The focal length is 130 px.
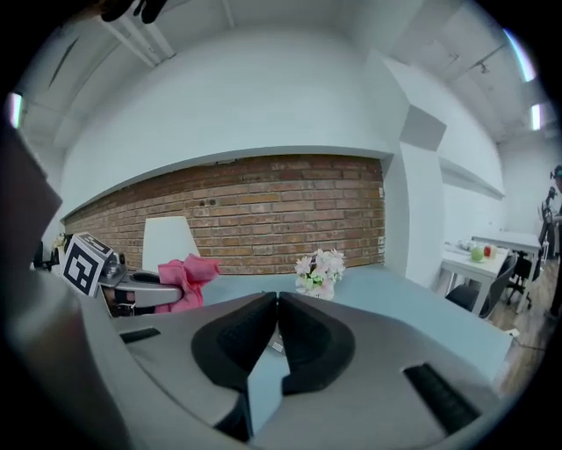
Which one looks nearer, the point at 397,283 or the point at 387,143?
the point at 397,283

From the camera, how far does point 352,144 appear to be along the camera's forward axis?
1.824 feet

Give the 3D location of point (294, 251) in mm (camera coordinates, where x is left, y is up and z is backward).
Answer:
(-76, -157, -720)

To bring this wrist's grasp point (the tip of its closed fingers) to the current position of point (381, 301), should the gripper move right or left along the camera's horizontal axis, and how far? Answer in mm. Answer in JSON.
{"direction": "right", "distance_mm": 379}

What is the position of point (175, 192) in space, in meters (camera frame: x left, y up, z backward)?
(0.668, 0.193, -0.698)

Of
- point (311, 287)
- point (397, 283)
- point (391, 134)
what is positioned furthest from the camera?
point (391, 134)

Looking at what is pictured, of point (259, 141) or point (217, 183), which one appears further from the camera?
point (217, 183)

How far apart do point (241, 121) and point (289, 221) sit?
56.7cm

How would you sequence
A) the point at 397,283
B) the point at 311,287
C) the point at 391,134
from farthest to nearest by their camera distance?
the point at 391,134 → the point at 397,283 → the point at 311,287

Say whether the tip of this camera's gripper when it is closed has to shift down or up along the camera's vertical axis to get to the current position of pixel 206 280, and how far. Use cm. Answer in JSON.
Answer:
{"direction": "down", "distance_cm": 3.2}

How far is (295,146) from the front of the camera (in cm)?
56.3

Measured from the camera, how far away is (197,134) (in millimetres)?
546

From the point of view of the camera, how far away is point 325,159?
0.69 metres

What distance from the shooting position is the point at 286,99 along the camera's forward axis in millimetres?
537

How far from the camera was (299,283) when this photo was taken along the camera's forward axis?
1.414 feet

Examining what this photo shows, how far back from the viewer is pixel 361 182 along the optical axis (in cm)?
69.5

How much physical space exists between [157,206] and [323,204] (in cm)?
106.9

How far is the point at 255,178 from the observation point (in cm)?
69.7

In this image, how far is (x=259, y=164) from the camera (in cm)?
69.1

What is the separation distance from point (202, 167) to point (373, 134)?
98.9 centimetres

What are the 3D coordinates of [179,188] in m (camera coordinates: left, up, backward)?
(0.632, 0.218, -0.697)

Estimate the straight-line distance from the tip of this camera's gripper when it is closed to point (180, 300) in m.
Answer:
0.18

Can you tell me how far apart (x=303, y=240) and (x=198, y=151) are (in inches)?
28.21

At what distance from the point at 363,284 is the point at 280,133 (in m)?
0.80

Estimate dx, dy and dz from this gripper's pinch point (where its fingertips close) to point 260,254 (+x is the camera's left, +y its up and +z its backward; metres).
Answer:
(0.107, -0.119, -0.614)

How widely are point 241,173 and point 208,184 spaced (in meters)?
0.20

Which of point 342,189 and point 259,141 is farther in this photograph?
point 342,189
